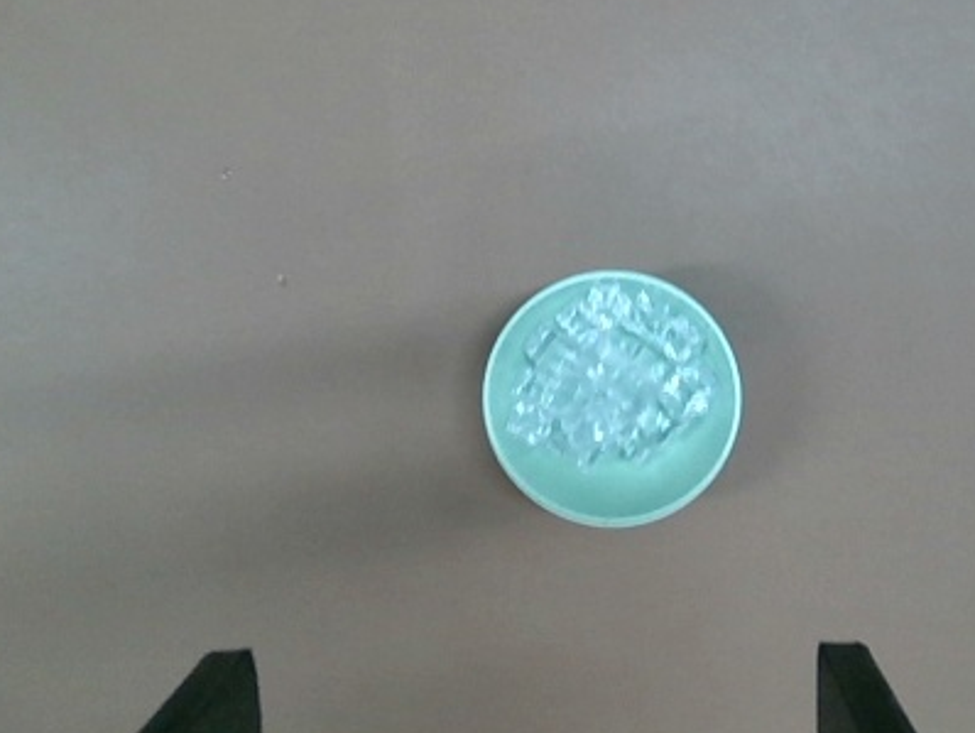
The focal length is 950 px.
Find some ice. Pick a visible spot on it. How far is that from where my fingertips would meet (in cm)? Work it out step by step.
Where the fingertips would meet: at (538, 663), depth: about 16.4 cm
Ice: at (611, 386), depth: about 51.8 cm
Ahead = object depth - fingertip depth = 51.8 - 16.4 = 35.4 cm
Right of the fingertips: about 1.6 cm
Down from the fingertips: about -2.3 cm
Total distance = sqrt(ahead^2 + right^2 + down^2) = sqrt(35.4^2 + 1.6^2 + (-2.3)^2) = 35.5 cm
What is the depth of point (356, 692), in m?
0.575
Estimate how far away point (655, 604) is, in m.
0.559
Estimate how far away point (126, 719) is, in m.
0.585
